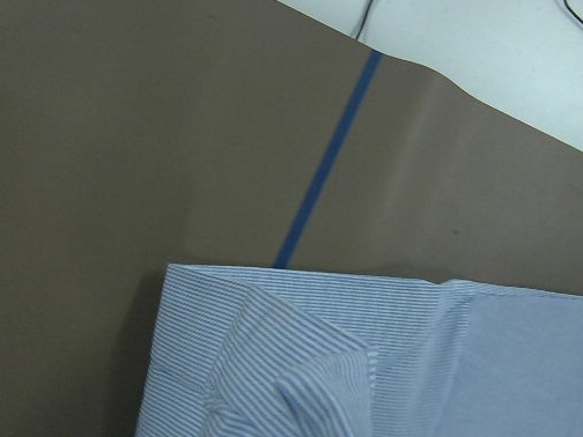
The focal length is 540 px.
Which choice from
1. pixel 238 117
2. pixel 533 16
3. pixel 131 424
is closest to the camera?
pixel 131 424

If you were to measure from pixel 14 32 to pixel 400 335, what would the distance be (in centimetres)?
36.4

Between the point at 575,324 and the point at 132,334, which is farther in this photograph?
the point at 575,324

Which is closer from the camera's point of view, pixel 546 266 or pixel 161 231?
pixel 161 231

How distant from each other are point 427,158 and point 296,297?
15.6 centimetres

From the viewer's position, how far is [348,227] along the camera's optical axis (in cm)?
41.7

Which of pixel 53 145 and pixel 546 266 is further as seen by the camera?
pixel 546 266

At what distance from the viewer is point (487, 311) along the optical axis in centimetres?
42.1

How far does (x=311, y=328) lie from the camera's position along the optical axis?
23.2cm

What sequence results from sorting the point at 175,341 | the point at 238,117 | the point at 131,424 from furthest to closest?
1. the point at 238,117
2. the point at 131,424
3. the point at 175,341

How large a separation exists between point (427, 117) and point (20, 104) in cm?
31.1

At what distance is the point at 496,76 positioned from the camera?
577 mm

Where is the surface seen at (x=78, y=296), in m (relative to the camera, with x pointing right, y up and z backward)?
(-0.146, -0.053, -0.379)

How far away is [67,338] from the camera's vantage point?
0.374 meters

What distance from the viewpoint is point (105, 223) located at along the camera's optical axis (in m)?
0.390

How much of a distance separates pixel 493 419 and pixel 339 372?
0.260 meters

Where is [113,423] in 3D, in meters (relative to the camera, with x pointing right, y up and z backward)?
(-0.118, -0.136, -0.369)

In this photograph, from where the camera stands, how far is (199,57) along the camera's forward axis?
0.421 metres

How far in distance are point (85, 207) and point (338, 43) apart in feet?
0.773

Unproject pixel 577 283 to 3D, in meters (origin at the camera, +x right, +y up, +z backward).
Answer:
(0.239, -0.055, -0.438)

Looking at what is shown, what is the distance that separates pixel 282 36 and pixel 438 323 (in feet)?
0.851

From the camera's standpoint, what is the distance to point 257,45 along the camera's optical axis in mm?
430

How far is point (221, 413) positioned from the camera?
22.0 cm
